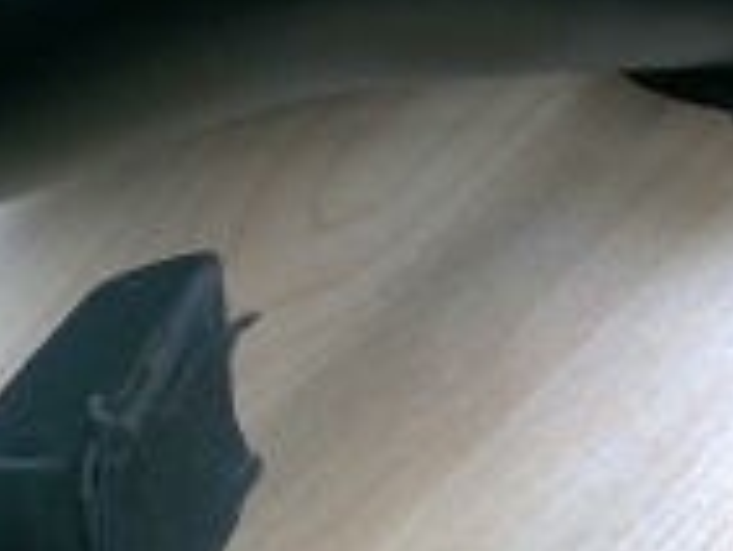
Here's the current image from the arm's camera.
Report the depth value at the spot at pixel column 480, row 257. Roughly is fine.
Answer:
20 centimeters
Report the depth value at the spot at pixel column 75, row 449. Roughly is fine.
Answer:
8 centimeters
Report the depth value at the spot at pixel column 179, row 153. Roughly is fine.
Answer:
20 centimeters
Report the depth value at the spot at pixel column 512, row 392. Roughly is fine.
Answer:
19 centimeters
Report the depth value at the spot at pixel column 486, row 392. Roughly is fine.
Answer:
19 centimeters
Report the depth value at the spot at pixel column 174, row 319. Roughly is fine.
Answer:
10 centimeters
